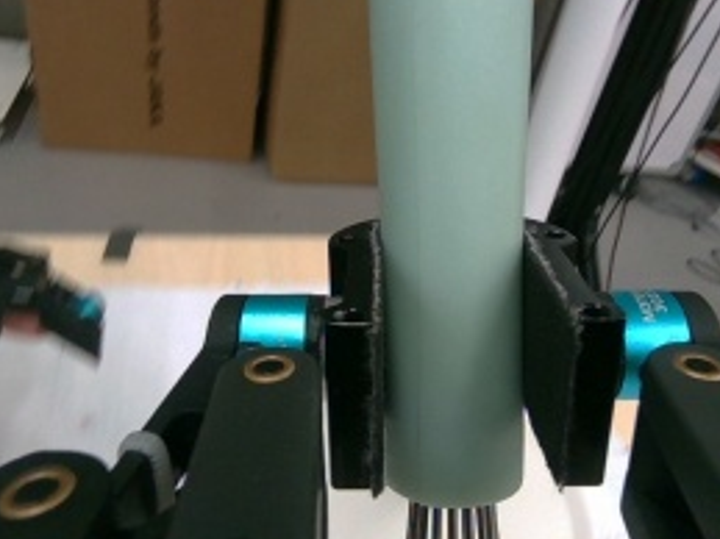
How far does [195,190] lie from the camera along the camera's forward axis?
1777mm

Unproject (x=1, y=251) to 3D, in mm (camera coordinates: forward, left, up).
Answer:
(313, 182, 9)

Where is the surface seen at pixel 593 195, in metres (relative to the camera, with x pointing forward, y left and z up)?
(1.363, -0.537, 0.170)

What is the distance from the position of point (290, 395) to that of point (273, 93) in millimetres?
1799

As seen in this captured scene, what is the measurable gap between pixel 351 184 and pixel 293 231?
349 millimetres

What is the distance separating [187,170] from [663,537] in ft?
6.263

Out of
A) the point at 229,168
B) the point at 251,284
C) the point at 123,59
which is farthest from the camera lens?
the point at 229,168

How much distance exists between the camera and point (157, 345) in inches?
17.39

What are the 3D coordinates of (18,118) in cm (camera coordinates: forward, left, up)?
(187.2, 104.8, 46.7)

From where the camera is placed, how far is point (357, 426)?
0.081 metres

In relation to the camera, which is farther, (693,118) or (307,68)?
(693,118)

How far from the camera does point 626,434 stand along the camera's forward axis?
0.441 metres

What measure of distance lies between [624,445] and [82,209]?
1521 millimetres

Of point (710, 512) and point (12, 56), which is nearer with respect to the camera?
point (710, 512)

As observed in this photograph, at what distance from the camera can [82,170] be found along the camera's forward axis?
1758 mm

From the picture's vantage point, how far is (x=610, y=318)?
7.4 cm

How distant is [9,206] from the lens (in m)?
1.569

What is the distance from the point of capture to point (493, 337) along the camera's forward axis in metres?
0.093

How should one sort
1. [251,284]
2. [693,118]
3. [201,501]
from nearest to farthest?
[201,501] → [251,284] → [693,118]

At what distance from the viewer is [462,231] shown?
3.49 inches

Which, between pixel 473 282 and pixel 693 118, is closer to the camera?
pixel 473 282

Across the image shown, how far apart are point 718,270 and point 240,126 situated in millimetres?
1676
